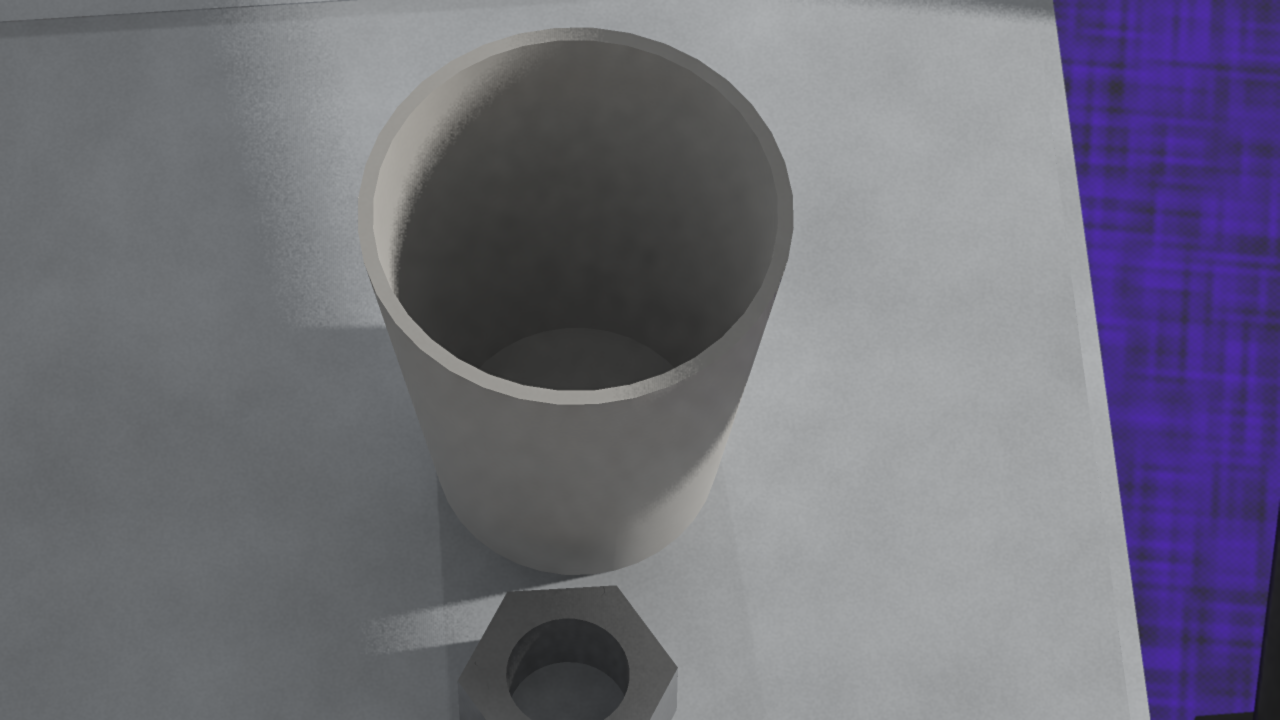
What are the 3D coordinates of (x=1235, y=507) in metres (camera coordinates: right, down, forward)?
(0.185, 0.046, 1.734)

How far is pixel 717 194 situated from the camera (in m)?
1.118

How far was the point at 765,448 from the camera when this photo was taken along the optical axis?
116.9 cm

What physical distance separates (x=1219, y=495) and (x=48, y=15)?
0.615m

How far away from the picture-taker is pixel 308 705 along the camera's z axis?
1.140 meters

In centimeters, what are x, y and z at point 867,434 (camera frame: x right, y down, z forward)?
(4.8, 1.6, 117.1)

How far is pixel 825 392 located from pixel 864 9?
0.315 ft

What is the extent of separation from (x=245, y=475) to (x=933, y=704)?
15.2 cm

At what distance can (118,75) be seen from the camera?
3.975 ft

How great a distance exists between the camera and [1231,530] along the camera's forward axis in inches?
68.12

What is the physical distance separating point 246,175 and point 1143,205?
2.086ft

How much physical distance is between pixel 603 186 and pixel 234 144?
4.10 inches

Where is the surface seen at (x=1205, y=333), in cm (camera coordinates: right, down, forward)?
(17.9, -0.8, 176.4)

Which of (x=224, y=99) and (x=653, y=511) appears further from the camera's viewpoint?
(x=224, y=99)

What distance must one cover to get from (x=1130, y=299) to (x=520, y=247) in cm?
64.4

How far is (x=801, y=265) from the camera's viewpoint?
1.190 metres

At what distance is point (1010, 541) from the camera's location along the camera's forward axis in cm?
115.9

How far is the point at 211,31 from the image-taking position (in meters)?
1.217

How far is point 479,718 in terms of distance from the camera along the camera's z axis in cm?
112.0

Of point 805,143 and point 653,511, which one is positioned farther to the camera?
point 805,143
